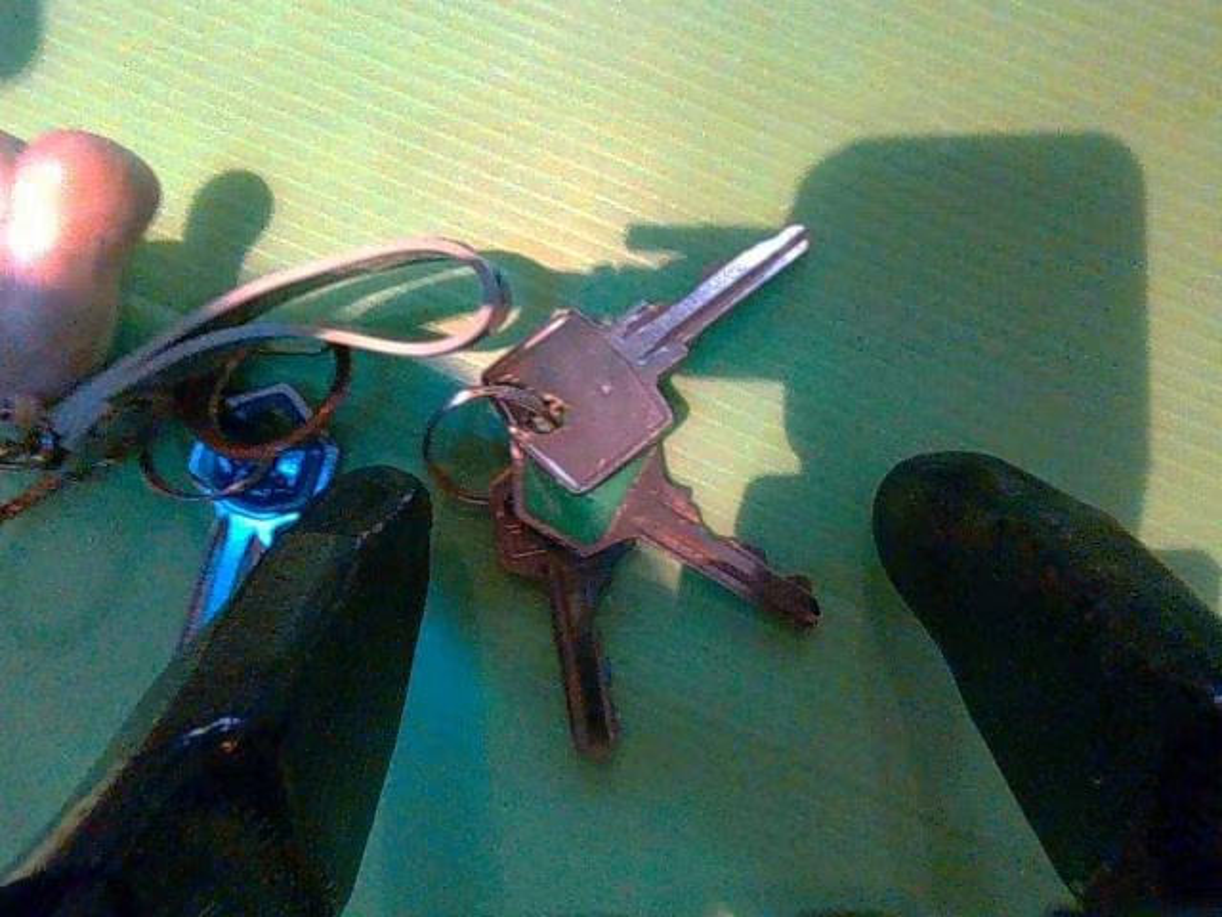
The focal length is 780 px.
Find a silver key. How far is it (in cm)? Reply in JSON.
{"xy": [600, 371], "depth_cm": 10.2}
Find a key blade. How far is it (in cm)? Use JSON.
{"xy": [655, 329], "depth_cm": 10.2}
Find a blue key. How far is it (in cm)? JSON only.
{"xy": [252, 516], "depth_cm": 10.2}
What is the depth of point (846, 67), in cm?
10.8
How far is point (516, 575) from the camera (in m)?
0.106
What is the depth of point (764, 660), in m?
0.105
